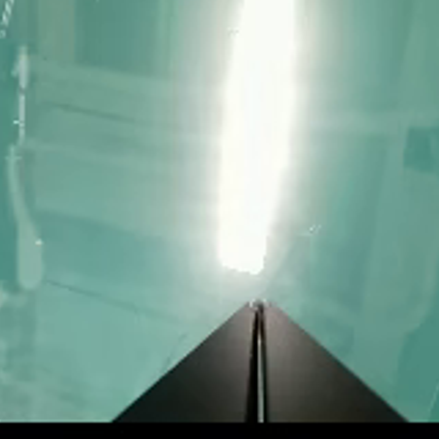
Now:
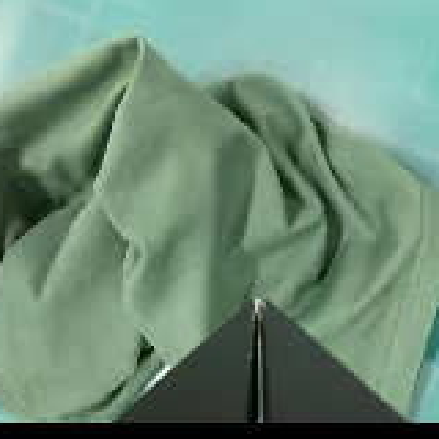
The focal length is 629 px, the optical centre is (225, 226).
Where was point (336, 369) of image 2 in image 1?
on the gripper
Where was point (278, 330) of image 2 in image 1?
on the gripper
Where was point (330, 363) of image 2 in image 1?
on the gripper
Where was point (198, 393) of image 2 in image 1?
on the gripper
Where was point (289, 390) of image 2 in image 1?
on the gripper
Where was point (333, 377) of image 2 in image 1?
on the gripper
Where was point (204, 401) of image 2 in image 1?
on the gripper
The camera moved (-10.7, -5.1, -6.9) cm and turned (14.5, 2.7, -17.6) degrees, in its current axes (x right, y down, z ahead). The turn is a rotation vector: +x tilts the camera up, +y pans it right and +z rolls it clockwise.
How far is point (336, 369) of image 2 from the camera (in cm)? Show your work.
Same point in image 1: it moves with the camera, so can't triangulate
Depth by eye ≈ 12.7 cm
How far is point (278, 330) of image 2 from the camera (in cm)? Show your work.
Same point in image 1: it moves with the camera, so can't triangulate
Depth by eye ≈ 14.8 cm
